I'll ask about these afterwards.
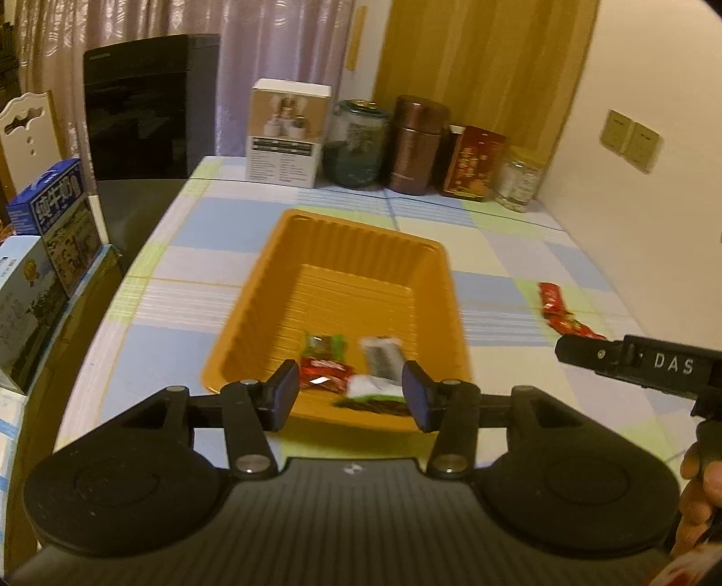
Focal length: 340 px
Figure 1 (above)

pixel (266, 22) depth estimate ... 108.4 cm
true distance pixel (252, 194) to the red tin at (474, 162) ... 45.3 cm
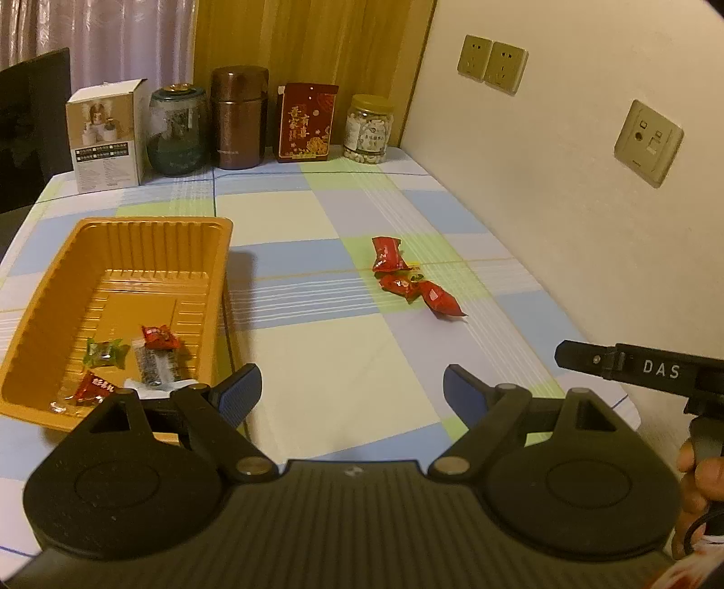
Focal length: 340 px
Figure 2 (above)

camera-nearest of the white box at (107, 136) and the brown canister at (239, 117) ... The white box
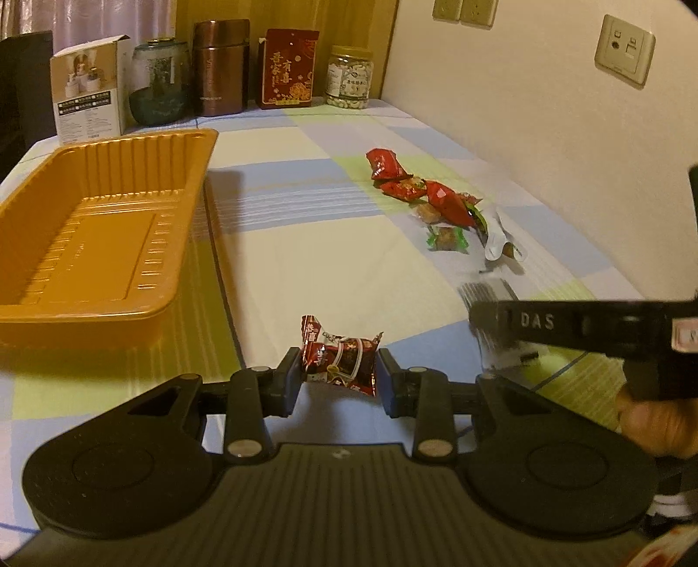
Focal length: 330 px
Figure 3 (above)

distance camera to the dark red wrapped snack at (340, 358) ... 14.9 cm
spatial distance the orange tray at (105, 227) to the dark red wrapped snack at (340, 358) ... 27.6 cm
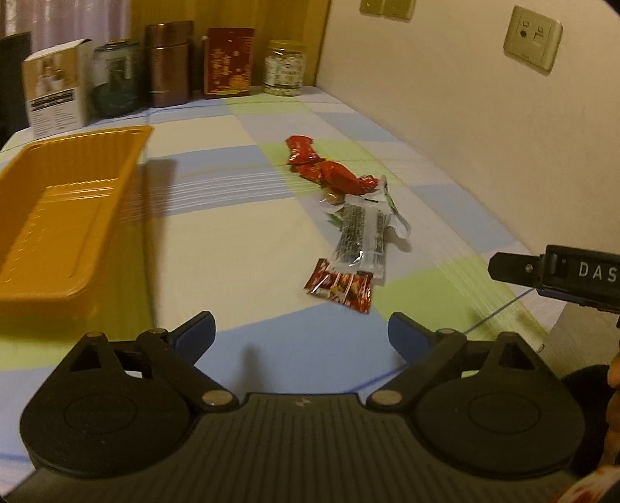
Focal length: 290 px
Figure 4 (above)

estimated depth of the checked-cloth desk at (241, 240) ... 27.1 cm
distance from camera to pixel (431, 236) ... 31.7 cm
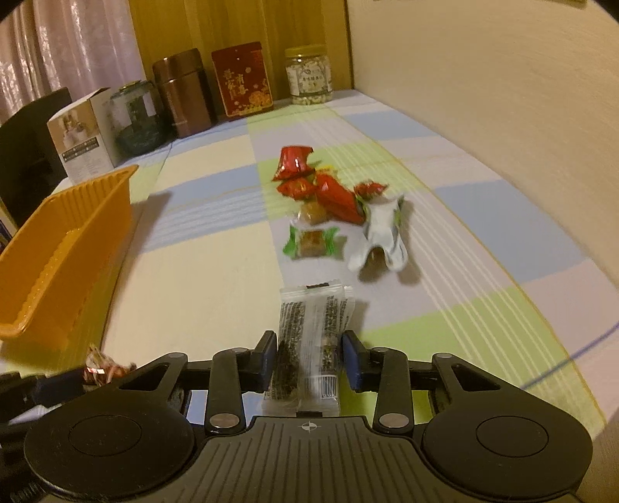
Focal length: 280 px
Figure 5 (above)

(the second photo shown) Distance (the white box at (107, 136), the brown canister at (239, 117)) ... 24.6 cm
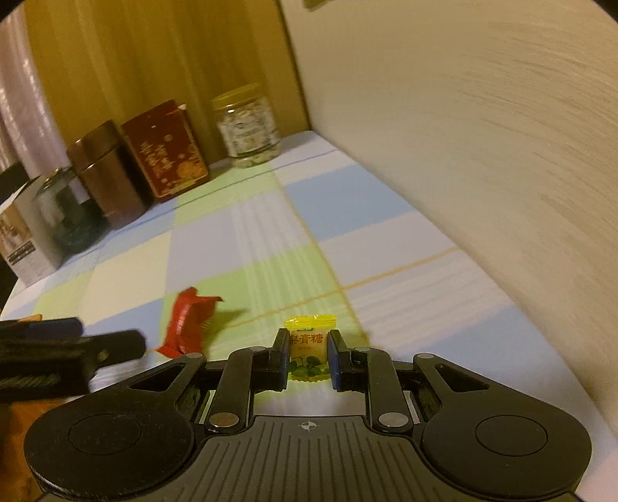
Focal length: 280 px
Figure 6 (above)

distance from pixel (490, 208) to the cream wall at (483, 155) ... 4.2 cm
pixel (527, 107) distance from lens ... 11.1 cm
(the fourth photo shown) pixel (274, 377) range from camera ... 18.1 cm
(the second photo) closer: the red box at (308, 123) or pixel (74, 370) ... Pixel (74, 370)
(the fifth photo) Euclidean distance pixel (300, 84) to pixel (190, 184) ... 35.7 cm
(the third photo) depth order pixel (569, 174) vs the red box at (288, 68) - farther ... The red box at (288, 68)
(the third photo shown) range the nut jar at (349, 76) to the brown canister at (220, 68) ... 26.4 cm
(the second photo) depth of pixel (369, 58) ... 62.3 cm
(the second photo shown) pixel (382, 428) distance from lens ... 28.5 cm
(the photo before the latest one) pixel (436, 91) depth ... 36.3 cm
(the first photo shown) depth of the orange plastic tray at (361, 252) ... 43.1 cm
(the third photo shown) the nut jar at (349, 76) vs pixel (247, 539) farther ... The nut jar at (349, 76)
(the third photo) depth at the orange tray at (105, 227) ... 26.4 cm
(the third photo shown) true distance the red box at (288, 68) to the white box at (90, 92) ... 37.8 cm
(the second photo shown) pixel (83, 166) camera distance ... 43.0 cm
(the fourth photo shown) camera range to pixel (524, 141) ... 30.3 cm
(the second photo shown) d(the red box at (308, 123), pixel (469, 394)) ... 61.5 cm
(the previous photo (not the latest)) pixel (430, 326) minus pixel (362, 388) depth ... 8.4 cm
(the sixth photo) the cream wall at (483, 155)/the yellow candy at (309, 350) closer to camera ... The yellow candy
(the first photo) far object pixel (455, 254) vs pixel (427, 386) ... Pixel (455, 254)
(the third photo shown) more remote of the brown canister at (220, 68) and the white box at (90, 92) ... The brown canister
